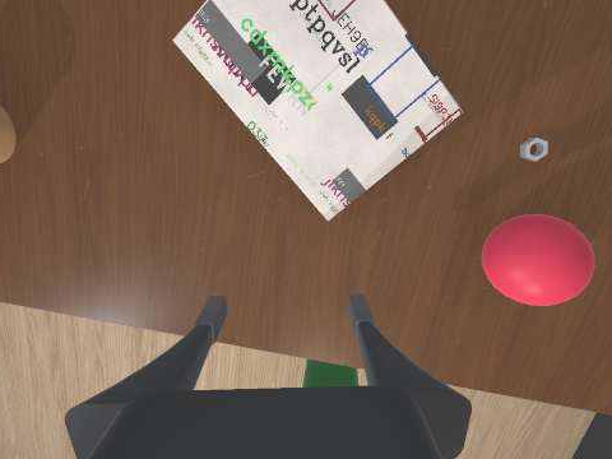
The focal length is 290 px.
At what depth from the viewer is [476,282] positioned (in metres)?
0.216

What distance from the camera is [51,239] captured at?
24.6 cm

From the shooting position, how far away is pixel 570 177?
189mm

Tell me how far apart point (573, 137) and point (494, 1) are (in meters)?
0.098

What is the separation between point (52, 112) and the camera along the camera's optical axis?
0.218 metres

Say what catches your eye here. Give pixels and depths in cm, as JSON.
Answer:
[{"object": "nut", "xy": [539, 149], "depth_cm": 18.4}, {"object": "ball", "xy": [538, 259], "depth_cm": 15.5}, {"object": "box", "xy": [321, 87], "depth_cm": 15.3}]

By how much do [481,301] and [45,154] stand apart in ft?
1.132

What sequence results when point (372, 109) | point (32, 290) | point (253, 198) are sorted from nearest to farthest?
point (372, 109) < point (253, 198) < point (32, 290)

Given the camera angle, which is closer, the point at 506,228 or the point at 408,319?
the point at 506,228

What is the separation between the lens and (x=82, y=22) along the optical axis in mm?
199

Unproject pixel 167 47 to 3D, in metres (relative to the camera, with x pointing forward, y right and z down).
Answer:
(0.197, -0.089, -0.119)

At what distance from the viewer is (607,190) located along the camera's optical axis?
0.188 m

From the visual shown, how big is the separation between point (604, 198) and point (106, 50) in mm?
349

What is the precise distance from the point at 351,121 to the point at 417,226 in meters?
0.096

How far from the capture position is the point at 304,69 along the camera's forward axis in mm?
152

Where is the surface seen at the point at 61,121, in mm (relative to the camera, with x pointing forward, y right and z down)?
(219, -173, -77)

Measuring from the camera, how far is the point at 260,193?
0.216 m

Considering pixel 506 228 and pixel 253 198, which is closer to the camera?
pixel 506 228
